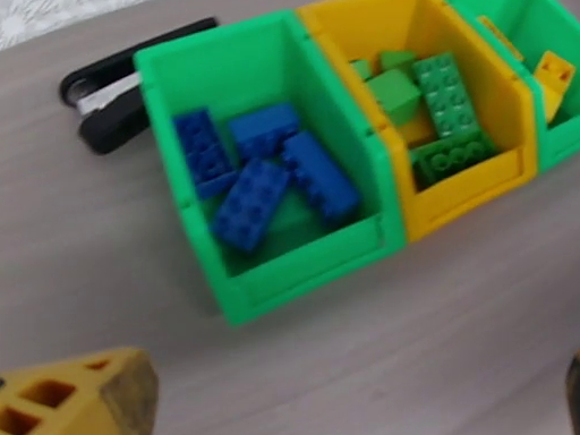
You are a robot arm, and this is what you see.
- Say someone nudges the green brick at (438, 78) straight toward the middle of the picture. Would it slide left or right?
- left
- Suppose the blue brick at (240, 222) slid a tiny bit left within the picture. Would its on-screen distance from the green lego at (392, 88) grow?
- yes
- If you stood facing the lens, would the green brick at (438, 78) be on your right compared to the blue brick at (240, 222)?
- no
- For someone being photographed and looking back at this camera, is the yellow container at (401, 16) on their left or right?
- left
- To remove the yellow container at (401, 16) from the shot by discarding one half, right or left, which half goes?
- right
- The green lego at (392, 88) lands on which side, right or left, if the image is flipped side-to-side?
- left
